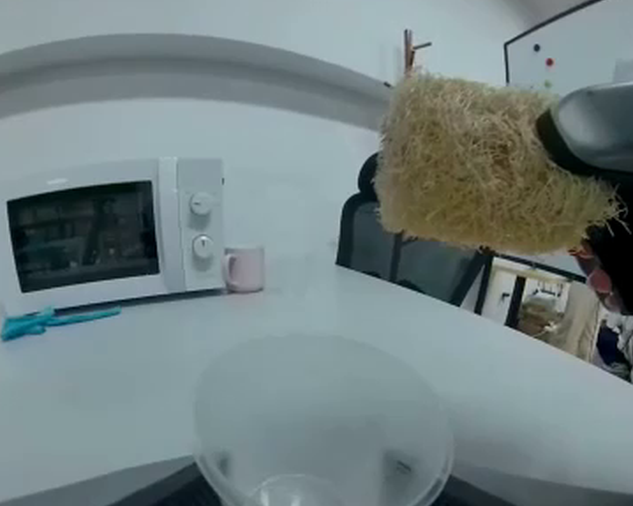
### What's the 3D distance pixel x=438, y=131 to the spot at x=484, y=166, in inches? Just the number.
0.7

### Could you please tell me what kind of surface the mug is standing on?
A plain white tabletop

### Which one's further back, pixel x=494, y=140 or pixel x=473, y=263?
pixel x=473, y=263

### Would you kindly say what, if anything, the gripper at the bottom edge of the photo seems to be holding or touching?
It seems to be holding a translucent, round, cup-like container.

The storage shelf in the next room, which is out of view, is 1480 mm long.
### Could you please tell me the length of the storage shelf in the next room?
1480 mm

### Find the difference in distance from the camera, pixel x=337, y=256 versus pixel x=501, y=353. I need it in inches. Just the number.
24.5

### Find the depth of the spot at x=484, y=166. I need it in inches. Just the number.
3.1

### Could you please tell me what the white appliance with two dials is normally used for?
Heating or cooking food

